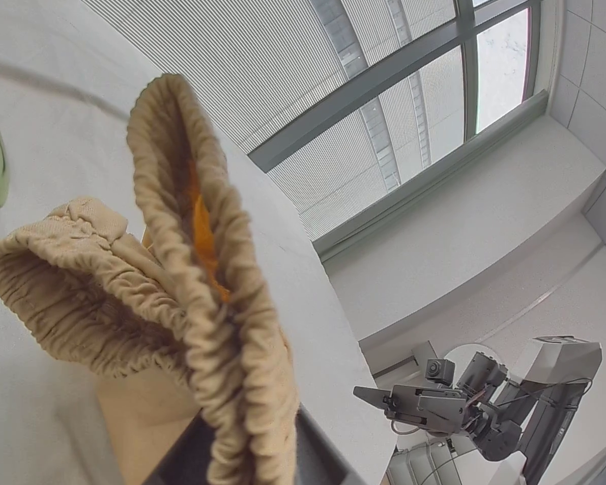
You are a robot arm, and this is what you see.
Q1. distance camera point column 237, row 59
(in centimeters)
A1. Looks like 102.6 centimeters.

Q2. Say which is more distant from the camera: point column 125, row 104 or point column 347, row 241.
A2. It's point column 347, row 241.

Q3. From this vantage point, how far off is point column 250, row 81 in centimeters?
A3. 113.8 centimeters.

